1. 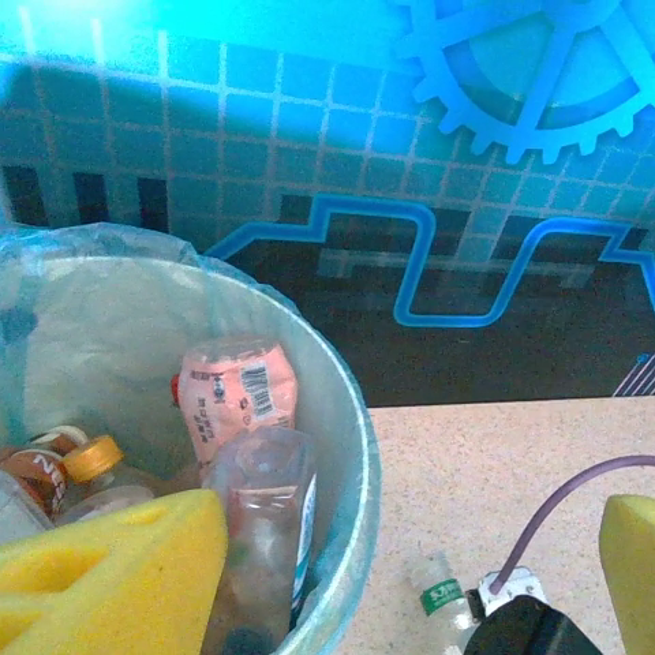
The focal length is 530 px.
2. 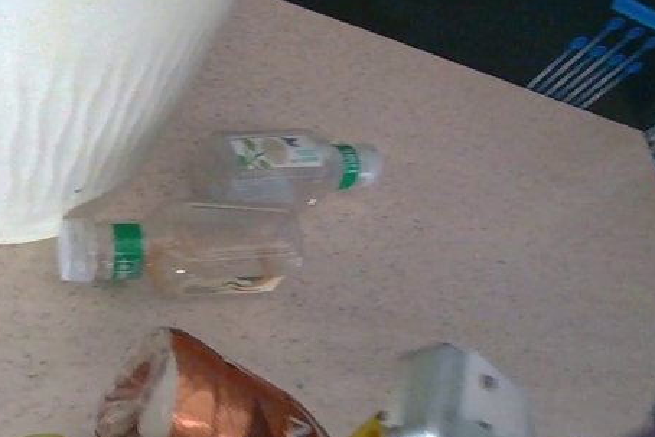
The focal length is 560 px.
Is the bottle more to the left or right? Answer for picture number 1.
Right.
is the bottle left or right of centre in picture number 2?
Left.
